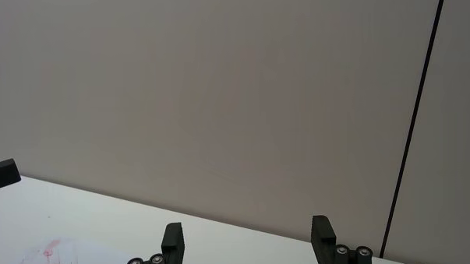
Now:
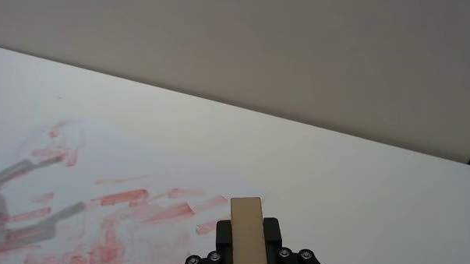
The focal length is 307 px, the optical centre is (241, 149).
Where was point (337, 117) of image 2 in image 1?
[282, 224]
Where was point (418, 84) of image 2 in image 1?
[335, 200]
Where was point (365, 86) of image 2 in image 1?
[299, 201]
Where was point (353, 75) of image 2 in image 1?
[290, 194]
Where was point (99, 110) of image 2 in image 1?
[87, 228]
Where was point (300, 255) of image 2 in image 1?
on the gripper
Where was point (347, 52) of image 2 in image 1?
[284, 178]
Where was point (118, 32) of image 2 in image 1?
[104, 159]
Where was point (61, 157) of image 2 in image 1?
out of view
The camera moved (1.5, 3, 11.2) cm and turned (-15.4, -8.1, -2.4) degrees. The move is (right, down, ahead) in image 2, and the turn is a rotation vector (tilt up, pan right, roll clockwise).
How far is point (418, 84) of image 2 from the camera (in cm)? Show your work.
In image 1: (335, 200)
Lens distortion: small
Without the rotation = (335, 200) rotated by (15.4, 8.1, 2.4) degrees = (383, 122)
Parallax in y = 122 − 84 = 38 px
Pixels from centre = 122 − 149 = -27 px
Depth = (focal length × move down − pixels from centre × move ahead) / parallax = (307 × 3 − (-27) × 11.2) / 38 = (921 − (-302.4)) / 38 = 1223.4 / 38 = 32.2 cm
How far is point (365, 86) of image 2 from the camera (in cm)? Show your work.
In image 1: (299, 201)
Lens distortion: small
Without the rotation = (299, 201) rotated by (15.4, 8.1, 2.4) degrees = (344, 122)
Parallax in y = 122 − 86 = 36 px
Pixels from centre = 122 − 149 = -27 px
Depth = (focal length × move down − pixels from centre × move ahead) / parallax = (307 × 3 − (-27) × 11.2) / 36 = (921 − (-302.4)) / 36 = 1223.4 / 36 = 34.0 cm
